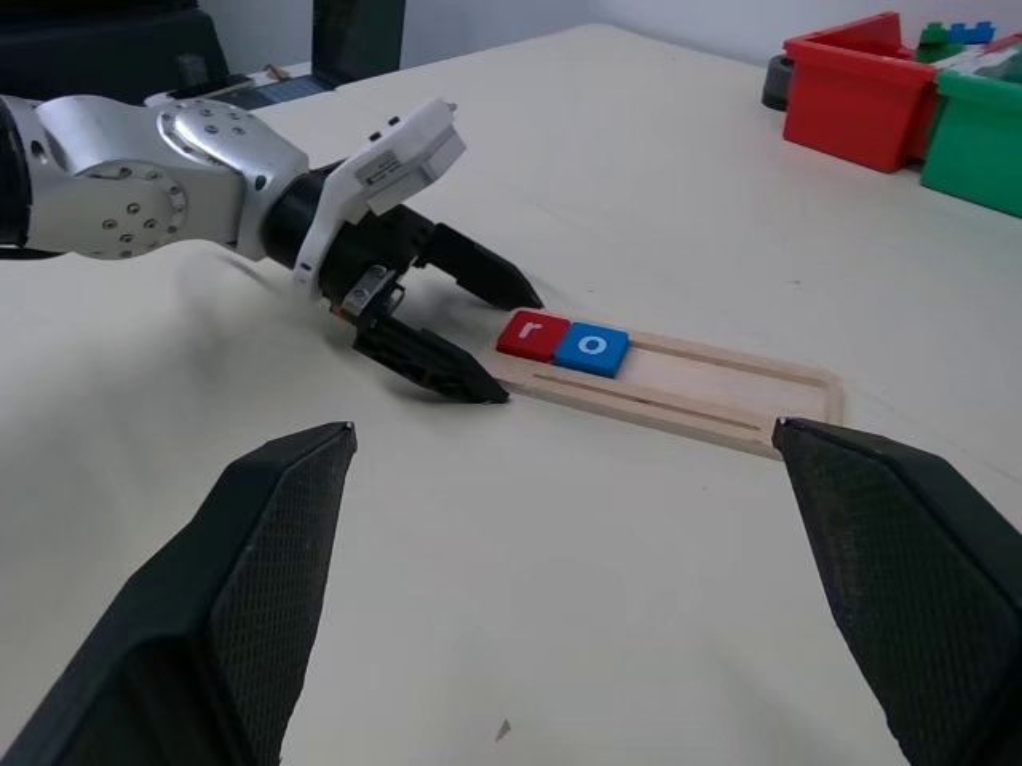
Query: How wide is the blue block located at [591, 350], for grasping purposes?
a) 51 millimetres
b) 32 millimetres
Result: b)
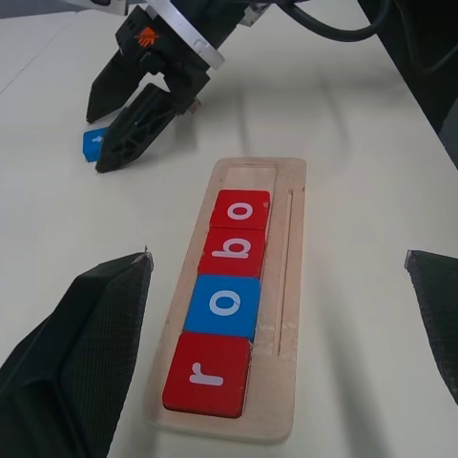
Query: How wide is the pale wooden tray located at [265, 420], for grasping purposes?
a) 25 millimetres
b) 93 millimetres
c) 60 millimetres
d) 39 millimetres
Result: c)
